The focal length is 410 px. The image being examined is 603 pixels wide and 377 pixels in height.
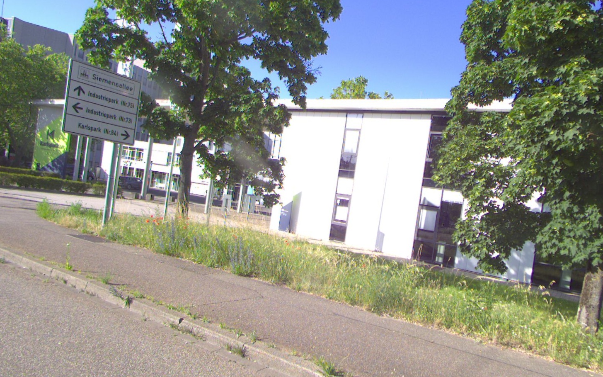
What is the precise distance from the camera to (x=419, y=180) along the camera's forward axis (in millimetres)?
21689

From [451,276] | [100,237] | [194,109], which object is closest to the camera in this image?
[100,237]

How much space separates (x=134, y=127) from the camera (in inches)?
486

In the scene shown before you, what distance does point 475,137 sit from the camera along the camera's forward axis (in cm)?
955

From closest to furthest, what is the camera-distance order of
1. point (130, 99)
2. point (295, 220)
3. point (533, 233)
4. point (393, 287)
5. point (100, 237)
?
1. point (393, 287)
2. point (533, 233)
3. point (100, 237)
4. point (130, 99)
5. point (295, 220)

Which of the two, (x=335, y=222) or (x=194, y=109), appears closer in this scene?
(x=194, y=109)

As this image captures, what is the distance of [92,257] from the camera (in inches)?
314

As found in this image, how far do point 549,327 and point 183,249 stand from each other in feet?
32.5

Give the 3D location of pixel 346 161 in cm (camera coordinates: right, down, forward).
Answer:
(335, -185, 2985)

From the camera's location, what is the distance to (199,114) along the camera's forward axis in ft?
47.5

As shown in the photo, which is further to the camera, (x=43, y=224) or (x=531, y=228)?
(x=43, y=224)

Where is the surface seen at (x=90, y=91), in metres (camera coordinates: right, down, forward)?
(-5.45, -2.41, 11.43)

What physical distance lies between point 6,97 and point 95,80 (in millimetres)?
45781

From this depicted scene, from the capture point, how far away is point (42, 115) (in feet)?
162

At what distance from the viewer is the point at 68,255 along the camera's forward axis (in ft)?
25.9

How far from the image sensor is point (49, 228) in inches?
450

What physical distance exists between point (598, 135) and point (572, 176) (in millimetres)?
1271

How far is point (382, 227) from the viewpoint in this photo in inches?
895

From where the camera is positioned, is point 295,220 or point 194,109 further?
point 295,220

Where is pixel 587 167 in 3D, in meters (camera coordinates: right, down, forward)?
(4.00, -0.29, 5.39)

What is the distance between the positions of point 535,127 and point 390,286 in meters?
3.07

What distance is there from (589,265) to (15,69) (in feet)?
195

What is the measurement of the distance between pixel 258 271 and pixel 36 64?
175 feet
